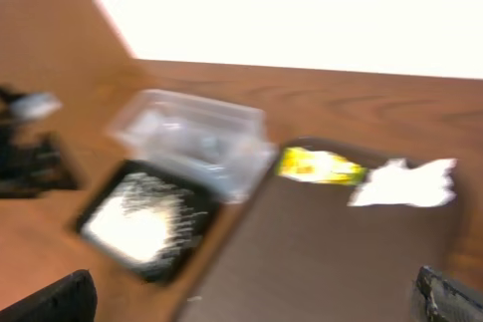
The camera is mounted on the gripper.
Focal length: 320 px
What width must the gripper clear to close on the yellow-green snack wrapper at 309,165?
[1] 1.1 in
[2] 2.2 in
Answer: [2]
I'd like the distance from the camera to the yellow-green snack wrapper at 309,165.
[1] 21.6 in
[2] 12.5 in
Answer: [1]
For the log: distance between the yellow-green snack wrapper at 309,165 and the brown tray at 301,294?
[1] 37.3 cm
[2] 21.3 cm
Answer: [2]
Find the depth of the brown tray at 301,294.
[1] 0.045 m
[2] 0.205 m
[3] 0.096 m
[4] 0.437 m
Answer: [4]
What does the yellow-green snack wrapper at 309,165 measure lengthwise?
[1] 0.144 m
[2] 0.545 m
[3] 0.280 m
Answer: [1]
